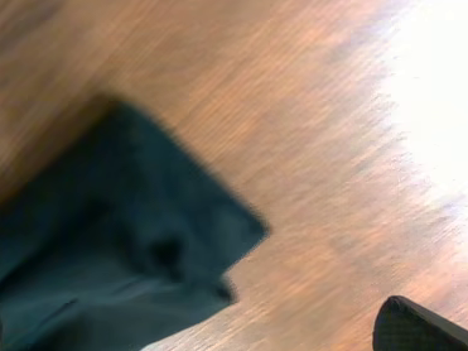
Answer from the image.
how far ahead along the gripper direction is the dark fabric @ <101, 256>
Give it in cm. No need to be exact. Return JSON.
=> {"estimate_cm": 10}
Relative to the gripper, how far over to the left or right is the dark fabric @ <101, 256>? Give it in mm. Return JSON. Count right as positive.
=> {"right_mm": -45}
